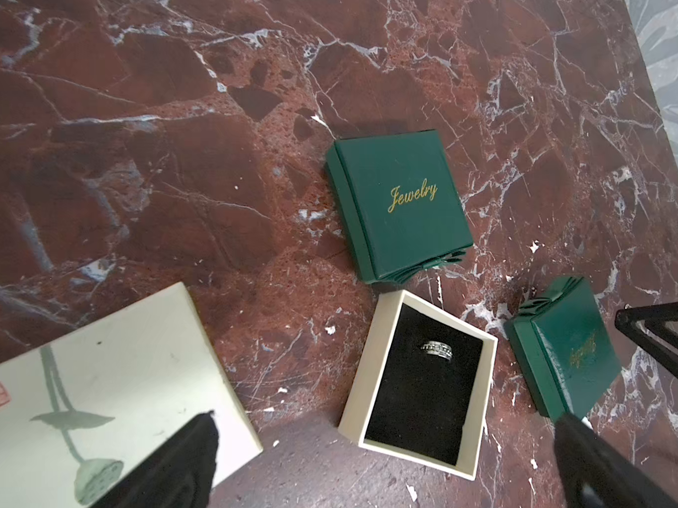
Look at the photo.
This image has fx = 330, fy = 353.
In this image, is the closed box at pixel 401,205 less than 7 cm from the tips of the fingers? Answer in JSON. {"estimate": false}
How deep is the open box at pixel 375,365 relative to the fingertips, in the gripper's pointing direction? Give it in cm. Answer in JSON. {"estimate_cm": 8.6}
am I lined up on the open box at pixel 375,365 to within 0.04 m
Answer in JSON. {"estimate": false}
